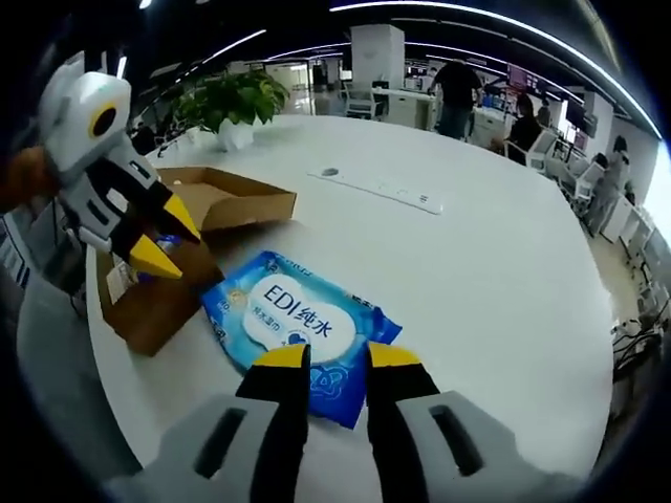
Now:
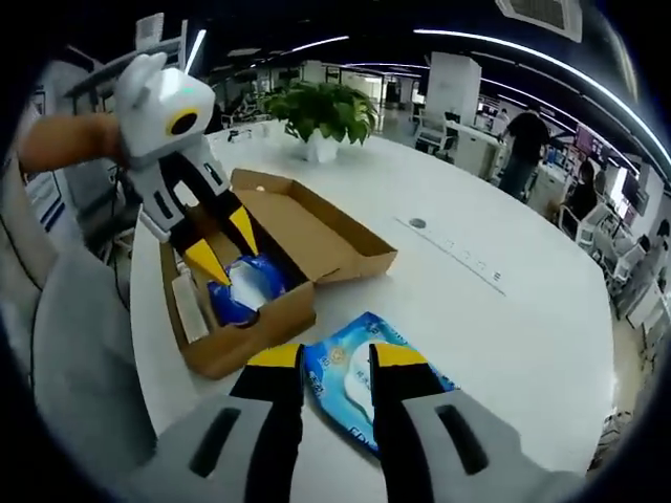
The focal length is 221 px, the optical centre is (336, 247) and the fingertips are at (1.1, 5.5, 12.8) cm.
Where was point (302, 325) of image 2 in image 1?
[210, 281]
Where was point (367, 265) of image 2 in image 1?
[255, 209]
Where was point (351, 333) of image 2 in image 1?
[249, 274]
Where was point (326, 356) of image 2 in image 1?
[225, 300]
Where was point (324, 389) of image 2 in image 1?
[226, 333]
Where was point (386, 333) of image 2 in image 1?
[283, 266]
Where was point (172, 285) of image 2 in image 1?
[106, 278]
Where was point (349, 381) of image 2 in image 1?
[248, 320]
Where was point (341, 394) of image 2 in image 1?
[243, 336]
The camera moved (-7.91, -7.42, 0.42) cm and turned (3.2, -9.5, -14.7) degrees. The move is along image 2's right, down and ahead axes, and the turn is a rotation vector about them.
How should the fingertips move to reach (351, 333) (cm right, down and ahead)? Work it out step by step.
Match in image 1: (249, 274)
Lens distortion: too large to triangulate
Depth ≈ 23.2 cm
Right of the camera ≈ 1.7 cm
Down from the camera ≈ 9.6 cm
Offset = (right, down, depth) - fingertips = (1.7, 9.6, 23.2) - (1.1, 5.5, 12.8) = (0.6, 4.1, 10.4) cm
Between the fingers? no
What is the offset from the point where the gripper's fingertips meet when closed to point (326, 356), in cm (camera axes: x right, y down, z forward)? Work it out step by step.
Match in image 1: (225, 300)
Lens distortion: too large to triangulate
Depth ≈ 20.7 cm
Right of the camera ≈ -1.0 cm
Down from the camera ≈ 11.2 cm
Offset = (right, down, depth) - fingertips = (-1.0, 11.2, 20.7) - (1.1, 5.5, 12.8) = (-2.1, 5.7, 7.9) cm
Between the fingers? no
